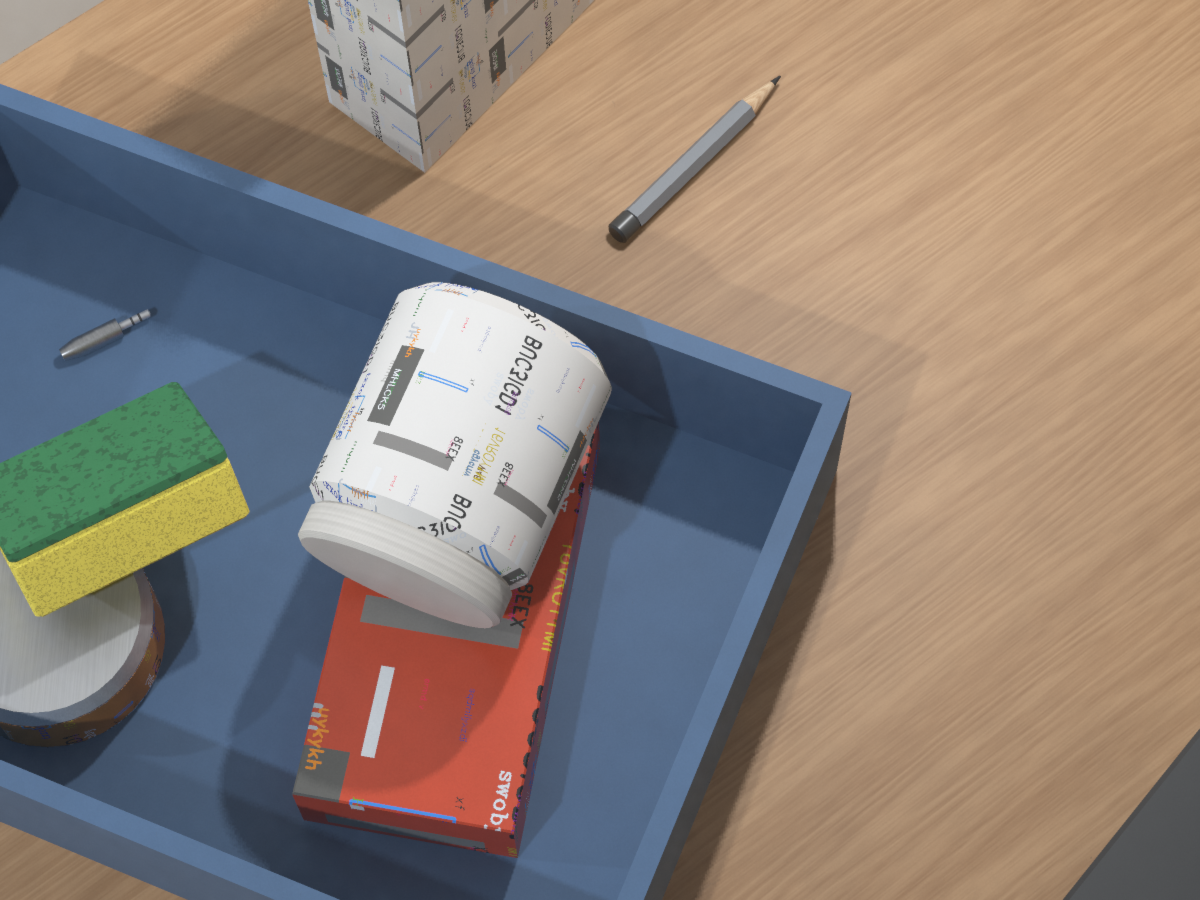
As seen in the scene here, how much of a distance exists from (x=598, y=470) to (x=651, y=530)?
0.03 meters

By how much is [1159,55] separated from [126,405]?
475 millimetres

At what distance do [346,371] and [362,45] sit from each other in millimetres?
134

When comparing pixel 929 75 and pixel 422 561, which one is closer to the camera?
pixel 422 561

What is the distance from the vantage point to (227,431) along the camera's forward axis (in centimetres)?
102.7

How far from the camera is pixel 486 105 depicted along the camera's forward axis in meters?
1.09

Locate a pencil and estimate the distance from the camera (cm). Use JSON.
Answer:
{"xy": [688, 164], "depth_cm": 106.7}

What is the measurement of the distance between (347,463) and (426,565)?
0.159 feet

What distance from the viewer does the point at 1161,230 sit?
41.86 inches

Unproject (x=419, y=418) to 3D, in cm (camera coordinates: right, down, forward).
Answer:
(-6.4, -1.1, 88.8)

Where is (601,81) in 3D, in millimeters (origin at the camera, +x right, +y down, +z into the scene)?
(1, -161, 1096)

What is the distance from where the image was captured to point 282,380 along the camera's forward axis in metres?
1.04

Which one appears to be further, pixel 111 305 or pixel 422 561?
pixel 111 305

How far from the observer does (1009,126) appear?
1085 millimetres

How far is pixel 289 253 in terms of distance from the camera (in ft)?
3.36

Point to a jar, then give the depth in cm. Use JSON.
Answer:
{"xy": [455, 453], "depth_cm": 88.4}

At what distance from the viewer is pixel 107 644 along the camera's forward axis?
953mm

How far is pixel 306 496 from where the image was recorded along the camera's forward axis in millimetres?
1015

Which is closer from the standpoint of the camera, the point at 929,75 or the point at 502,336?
the point at 502,336
